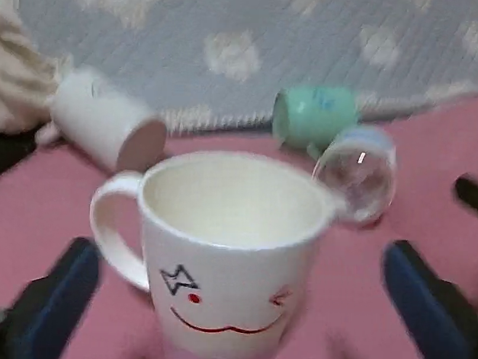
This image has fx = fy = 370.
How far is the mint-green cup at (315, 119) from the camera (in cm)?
45.3
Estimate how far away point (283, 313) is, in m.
0.14
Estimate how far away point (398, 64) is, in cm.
65.3
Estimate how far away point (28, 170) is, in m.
0.35
